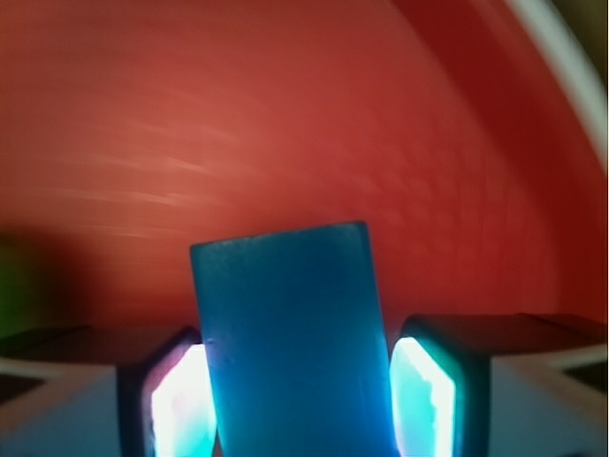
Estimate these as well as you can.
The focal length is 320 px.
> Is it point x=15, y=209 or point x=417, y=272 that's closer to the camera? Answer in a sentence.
Between point x=417, y=272 and point x=15, y=209, the nearer to the camera turns out to be point x=15, y=209.
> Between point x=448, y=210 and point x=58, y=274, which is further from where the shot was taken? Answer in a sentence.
Between point x=58, y=274 and point x=448, y=210, the more distant from the lens is point x=448, y=210.
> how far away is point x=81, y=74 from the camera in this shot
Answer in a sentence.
In this image, the depth of point x=81, y=74 is roughly 8.0 centimeters.
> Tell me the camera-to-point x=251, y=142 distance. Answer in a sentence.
Looking through the camera, point x=251, y=142 is about 8.9 centimeters away.
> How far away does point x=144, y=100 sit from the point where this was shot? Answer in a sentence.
From where the picture was taken, point x=144, y=100 is about 8.3 centimeters away.
